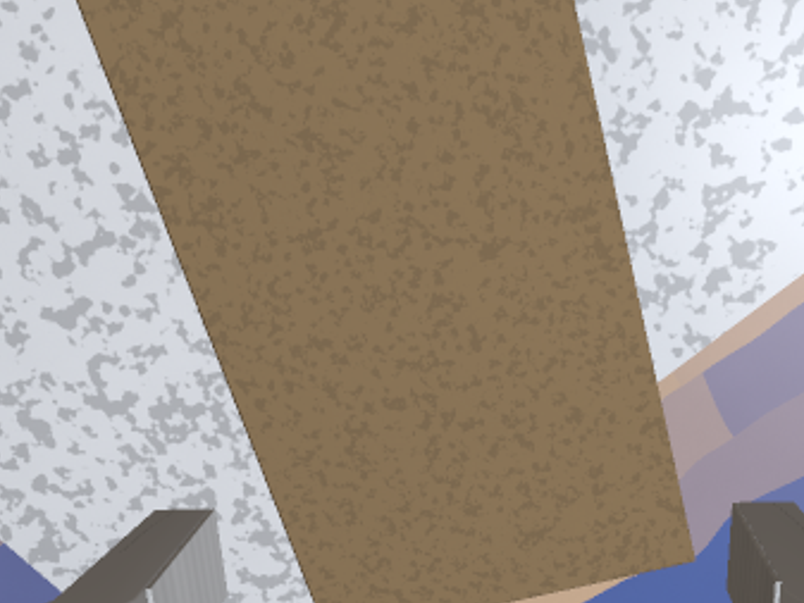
Are my finger tips less than 6 inches off from the box seen at x=378, y=179?
Answer: yes
Horizontal and vertical move so the jaws point at the surface at x=292, y=17? A rough figure will do.
Answer: left 1 inch, up 3 inches
How far forward until the jaws are level with the surface at x=292, y=17? A rough figure will do.
Answer: 1 inch
